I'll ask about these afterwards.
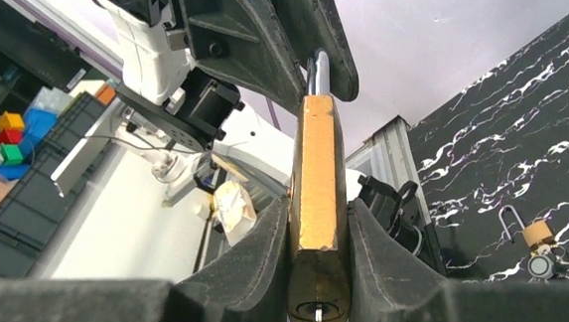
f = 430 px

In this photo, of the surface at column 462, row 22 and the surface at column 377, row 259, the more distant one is the surface at column 462, row 22.
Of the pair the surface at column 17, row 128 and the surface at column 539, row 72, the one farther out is the surface at column 17, row 128.
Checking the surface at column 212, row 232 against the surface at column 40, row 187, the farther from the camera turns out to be the surface at column 212, row 232.
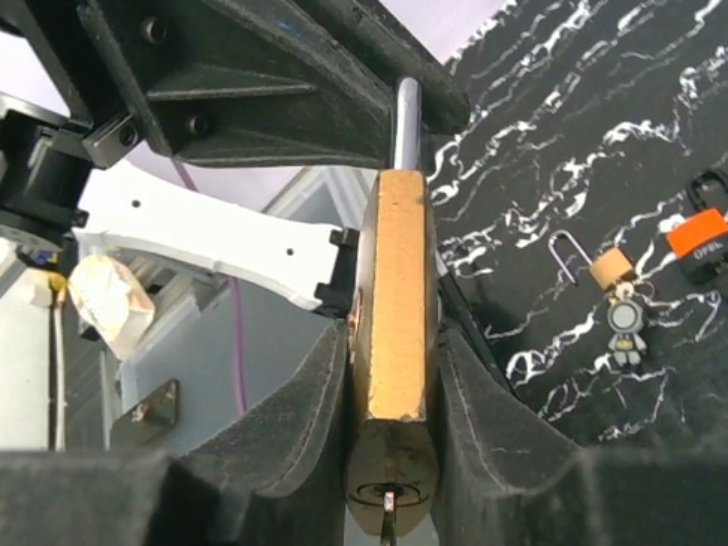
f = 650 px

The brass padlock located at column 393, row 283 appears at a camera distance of 0.11 metres.
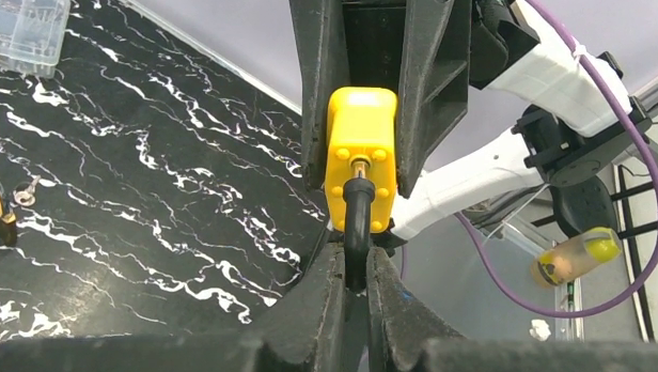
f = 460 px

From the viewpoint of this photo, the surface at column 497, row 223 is 0.93 metres away.
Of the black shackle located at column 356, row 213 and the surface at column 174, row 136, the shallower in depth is the black shackle located at column 356, row 213.
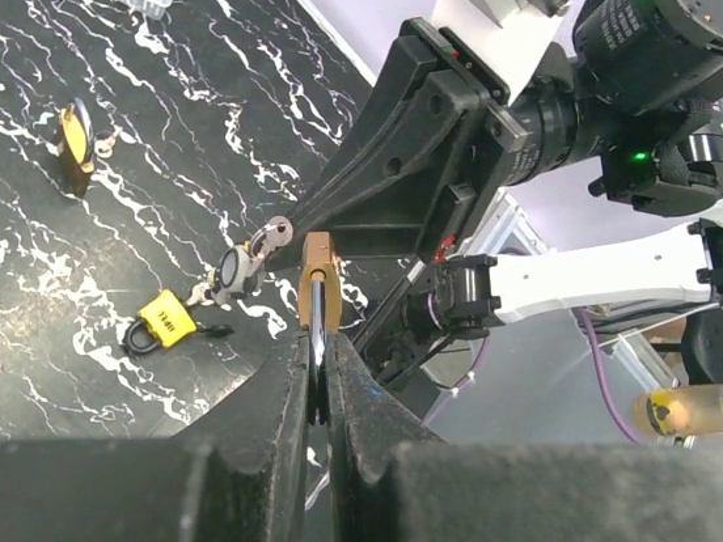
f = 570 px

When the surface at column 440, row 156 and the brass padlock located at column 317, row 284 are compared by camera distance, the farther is the surface at column 440, row 156.
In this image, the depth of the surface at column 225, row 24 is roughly 0.71 metres.
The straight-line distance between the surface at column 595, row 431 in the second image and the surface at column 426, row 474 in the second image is 0.43 metres.
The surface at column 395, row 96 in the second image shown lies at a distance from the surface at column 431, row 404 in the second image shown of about 0.09 metres.
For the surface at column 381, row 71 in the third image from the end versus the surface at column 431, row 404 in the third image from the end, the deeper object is the surface at column 381, row 71 in the third image from the end.
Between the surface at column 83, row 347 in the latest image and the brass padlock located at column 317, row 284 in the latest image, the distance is 0.43 metres.
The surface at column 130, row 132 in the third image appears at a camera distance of 0.67 metres.
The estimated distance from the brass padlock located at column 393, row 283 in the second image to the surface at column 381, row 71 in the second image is 0.08 metres.
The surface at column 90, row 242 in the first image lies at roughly 2.51 metres from the camera.
